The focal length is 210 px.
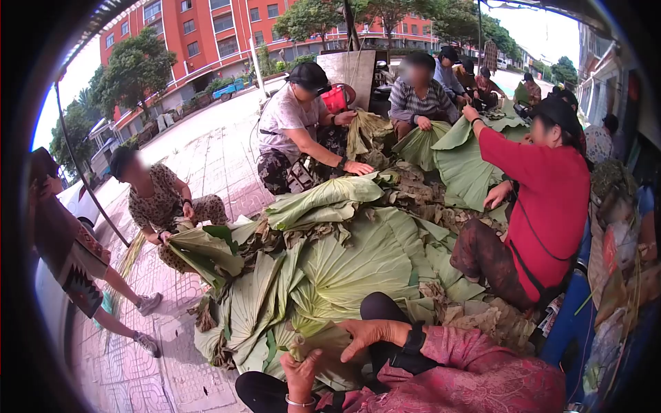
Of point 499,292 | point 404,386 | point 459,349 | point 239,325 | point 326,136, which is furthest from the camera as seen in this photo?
point 326,136

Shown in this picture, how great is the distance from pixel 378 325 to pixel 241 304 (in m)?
0.744

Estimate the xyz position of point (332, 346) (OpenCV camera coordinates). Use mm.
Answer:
(-31, 240, 323)

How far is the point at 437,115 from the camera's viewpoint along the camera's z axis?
1.419 meters

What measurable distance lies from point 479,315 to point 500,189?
20.68 inches

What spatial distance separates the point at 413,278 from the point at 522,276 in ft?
1.441

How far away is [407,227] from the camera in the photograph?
872 mm

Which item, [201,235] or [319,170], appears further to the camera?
[319,170]

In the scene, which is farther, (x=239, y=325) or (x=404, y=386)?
(x=239, y=325)

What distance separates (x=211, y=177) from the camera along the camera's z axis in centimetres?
200.9

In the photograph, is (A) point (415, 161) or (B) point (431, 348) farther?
(A) point (415, 161)

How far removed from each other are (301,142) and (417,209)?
683mm

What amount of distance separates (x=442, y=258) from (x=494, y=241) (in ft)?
1.029

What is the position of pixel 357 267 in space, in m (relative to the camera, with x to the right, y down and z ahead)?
(0.030, 0.205, 0.780)

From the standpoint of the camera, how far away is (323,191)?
84.0 cm

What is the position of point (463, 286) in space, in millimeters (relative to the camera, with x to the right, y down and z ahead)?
(495, 320, 784)

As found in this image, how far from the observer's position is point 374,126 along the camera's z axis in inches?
42.50

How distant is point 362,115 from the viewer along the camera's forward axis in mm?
1083

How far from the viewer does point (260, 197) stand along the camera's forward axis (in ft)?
5.289

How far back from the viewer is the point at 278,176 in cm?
106.9

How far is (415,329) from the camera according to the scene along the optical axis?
354mm

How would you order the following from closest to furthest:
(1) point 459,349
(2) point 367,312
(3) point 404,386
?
(3) point 404,386 → (1) point 459,349 → (2) point 367,312

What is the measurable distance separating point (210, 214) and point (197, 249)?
33.9 cm
